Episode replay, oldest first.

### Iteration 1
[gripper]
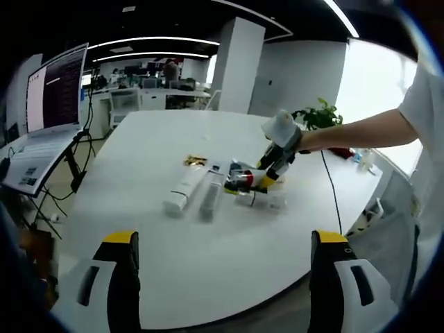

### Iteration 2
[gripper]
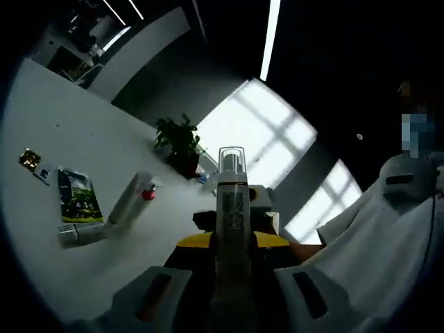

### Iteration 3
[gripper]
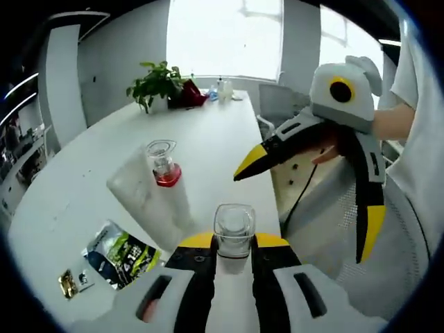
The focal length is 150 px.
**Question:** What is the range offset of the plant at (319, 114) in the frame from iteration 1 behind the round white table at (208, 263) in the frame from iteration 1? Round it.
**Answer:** 67 cm

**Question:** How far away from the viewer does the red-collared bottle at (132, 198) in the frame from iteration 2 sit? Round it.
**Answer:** 25 cm

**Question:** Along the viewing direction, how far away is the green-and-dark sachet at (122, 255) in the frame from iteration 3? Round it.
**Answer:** 18 cm

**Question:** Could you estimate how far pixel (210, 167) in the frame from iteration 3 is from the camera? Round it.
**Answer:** 40 cm

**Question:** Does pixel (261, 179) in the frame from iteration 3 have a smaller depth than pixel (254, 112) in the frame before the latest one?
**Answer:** yes

